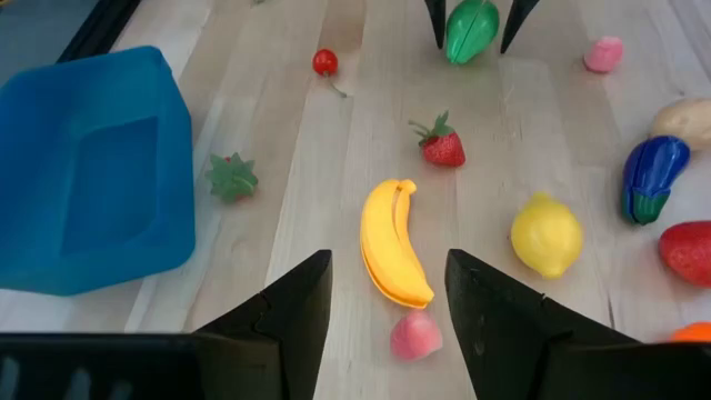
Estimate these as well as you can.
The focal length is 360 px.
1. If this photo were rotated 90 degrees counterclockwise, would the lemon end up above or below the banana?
above
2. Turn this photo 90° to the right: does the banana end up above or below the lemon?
above
